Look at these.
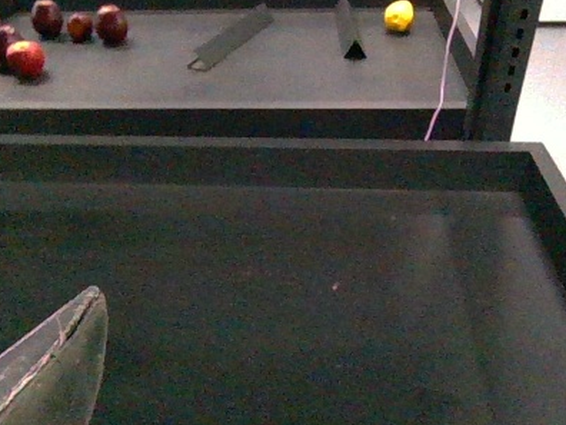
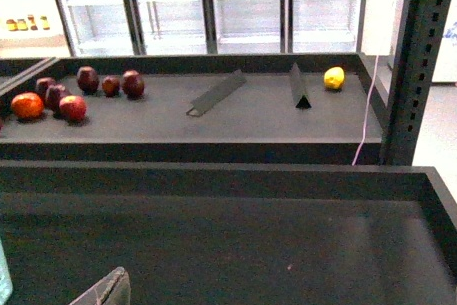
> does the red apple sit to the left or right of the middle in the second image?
Left.
